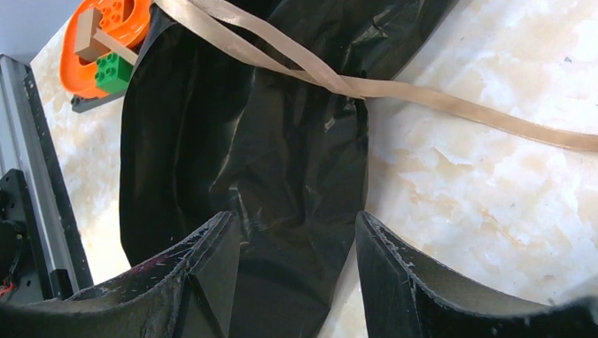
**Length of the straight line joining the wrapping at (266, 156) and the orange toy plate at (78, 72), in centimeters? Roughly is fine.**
31 centimeters

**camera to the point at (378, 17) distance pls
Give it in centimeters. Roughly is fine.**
22 centimeters

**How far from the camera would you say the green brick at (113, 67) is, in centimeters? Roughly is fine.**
38 centimeters

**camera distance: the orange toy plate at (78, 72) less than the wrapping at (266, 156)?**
No

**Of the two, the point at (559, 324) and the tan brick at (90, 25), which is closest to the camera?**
The point at (559, 324)

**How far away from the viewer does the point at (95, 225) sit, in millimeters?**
377 millimeters

